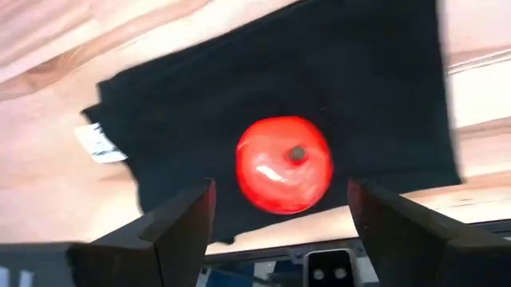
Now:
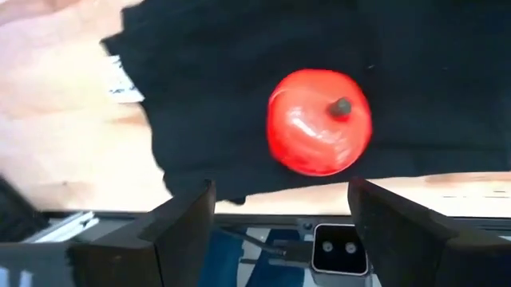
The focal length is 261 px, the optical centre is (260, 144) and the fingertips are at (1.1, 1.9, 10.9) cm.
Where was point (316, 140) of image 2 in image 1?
[282, 184]
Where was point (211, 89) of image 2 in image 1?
[186, 143]
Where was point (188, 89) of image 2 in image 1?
[166, 145]
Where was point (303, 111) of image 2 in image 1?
[266, 159]
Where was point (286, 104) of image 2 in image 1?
[250, 155]
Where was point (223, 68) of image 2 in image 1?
[194, 124]
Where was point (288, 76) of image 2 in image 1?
[250, 127]
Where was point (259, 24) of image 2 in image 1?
[219, 84]
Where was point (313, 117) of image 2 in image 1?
[275, 164]
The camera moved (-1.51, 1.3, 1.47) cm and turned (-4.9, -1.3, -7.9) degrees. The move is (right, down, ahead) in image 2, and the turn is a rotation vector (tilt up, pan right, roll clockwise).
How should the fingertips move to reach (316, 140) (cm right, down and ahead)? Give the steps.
In image 1: (282, 184)
Lens distortion: small
Corrected for the turn = (282, 184) rotated by (4.9, 1.3, 7.9) degrees = (284, 165)
Shift in x = 284 − 316 = -32 px
Pixels from centre = 284 − 260 = 24 px
Depth = (focal length × move right − pixels from centre × move ahead) ÷ shift = (261 × (-1.51) − 24 × 1.47) ÷ (-32) = (-394.11 − 35.28) ÷ (-32) = -429.39 ÷ (-32) = 13.4 cm
Right of the camera = (x − centre x) × depth ÷ focal length = (316 − 260) × 13.4 ÷ 261 = 2.9 cm
Down from the camera = (y − centre y) × depth ÷ focal length = (140 − 144) × 13.4 ÷ 261 = -0.2 cm
From the fingertips = (right, down, depth) − fingertips = (2.9, -0.2, 13.4) − (1.1, 1.9, 10.9) = (1.8, -2.1, 2.5) cm
Would closing now pinch that exact spot? no
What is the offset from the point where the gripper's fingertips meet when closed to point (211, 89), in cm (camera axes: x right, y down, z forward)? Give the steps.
In image 1: (186, 143)
Lens distortion: small
Corrected for the turn = (186, 143) rotated by (4.9, 1.3, 7.9) degrees = (194, 111)
Shift in y = 111 − 89 = 22 px
Pixels from centre = 111 − 144 = -33 px
Depth = (focal length × move down − pixels from centre × move ahead) ÷ shift = (261 × 1.3 − (-33) × 1.47) ÷ 22 = (339.3 − (-48.51)) ÷ 22 = 387.81 ÷ 22 = 17.6 cm
Right of the camera = (x − centre x) × depth ÷ focal length = (211 − 260) × 17.6 ÷ 261 = -3.3 cm
Down from the camera = (y − centre y) × depth ÷ focal length = (89 − 144) × 17.6 ÷ 261 = -3.7 cm
From the fingertips = (right, down, depth) − fingertips = (-3.3, -3.7, 17.6) − (1.1, 1.9, 10.9) = (-4.4, -5.6, 6.7) cm
Would closing now pinch that exact spot? no
